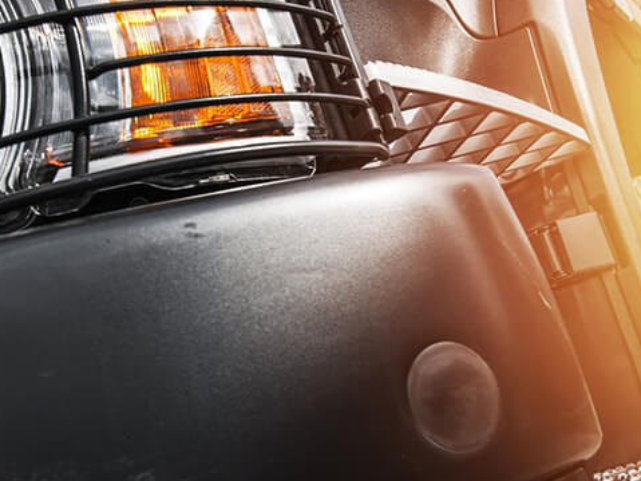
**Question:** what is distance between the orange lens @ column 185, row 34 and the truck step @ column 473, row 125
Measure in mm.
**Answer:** around 512 millimeters

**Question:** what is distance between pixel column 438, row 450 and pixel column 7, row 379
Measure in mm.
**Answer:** around 315 millimeters

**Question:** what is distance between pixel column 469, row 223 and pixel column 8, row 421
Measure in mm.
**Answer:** around 387 millimeters

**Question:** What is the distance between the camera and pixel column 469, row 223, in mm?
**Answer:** around 956 millimeters

